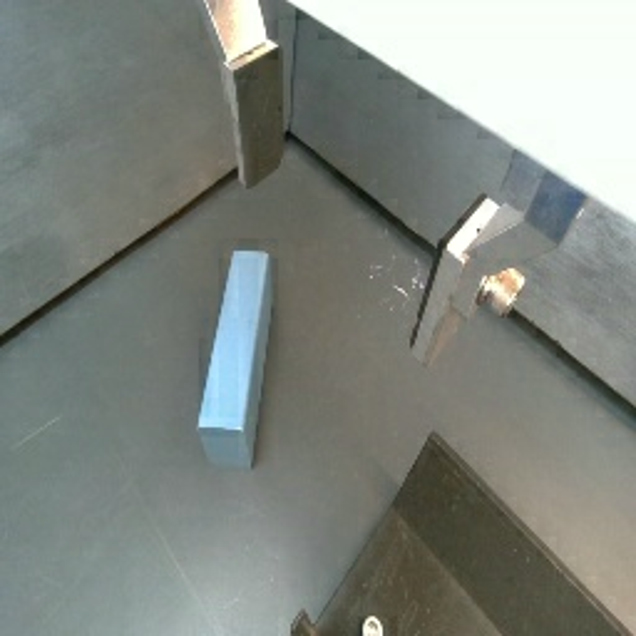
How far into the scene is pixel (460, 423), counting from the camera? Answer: Roughly 25.2 cm.
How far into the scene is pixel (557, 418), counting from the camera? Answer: Roughly 25.4 cm.
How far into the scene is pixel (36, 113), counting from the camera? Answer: Roughly 27.8 cm.
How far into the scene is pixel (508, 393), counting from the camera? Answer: Roughly 26.2 cm.
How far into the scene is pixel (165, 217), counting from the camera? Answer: Roughly 33.0 cm.
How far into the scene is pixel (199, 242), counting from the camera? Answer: Roughly 32.8 cm.
